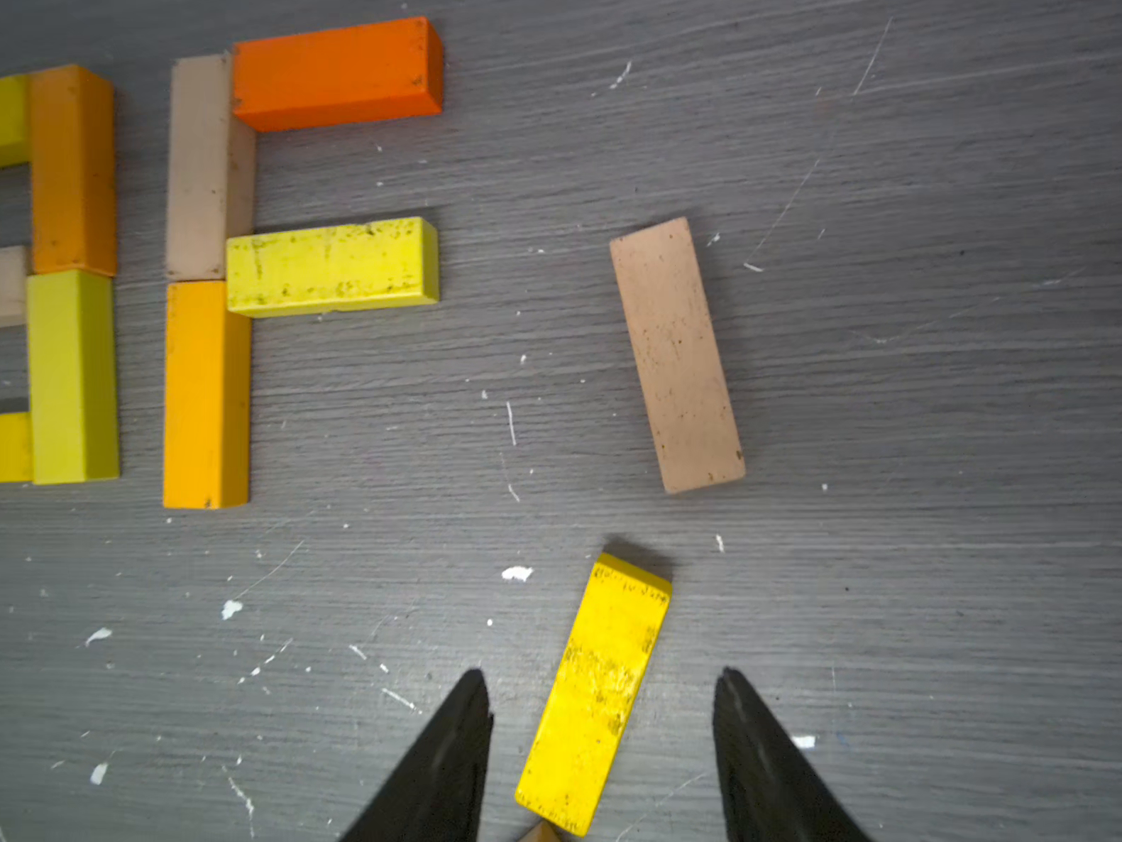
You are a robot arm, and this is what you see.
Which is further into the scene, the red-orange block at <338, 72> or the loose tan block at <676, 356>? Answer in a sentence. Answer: From the camera's viewpoint, the farther of the red-orange block at <338, 72> and the loose tan block at <676, 356> is the red-orange block.
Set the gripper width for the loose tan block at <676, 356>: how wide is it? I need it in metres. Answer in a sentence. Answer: The real width of the loose tan block at <676, 356> is roughly 0.030 m.
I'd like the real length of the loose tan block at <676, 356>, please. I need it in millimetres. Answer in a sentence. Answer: The estimated length of the loose tan block at <676, 356> is 90 mm.
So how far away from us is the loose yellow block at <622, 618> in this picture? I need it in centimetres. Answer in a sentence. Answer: Measured from the camera, the loose yellow block at <622, 618> is 17.4 cm away.
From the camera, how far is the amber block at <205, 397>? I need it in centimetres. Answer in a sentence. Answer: Seen from the camera, the amber block at <205, 397> lies at a depth of 20.7 cm.
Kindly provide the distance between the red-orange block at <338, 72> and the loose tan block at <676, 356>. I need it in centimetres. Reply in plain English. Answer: Straight-line distance, the red-orange block at <338, 72> to the loose tan block at <676, 356>: 18.1 cm.
